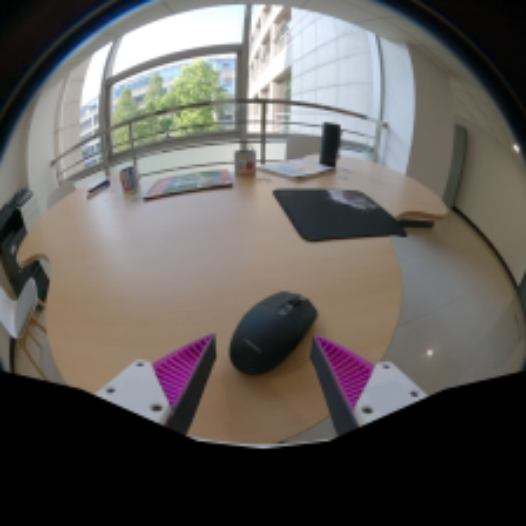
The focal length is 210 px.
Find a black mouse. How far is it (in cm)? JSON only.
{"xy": [273, 327], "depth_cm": 18.6}
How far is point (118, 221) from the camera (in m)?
0.425
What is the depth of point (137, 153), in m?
1.574
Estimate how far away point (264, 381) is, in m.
0.177
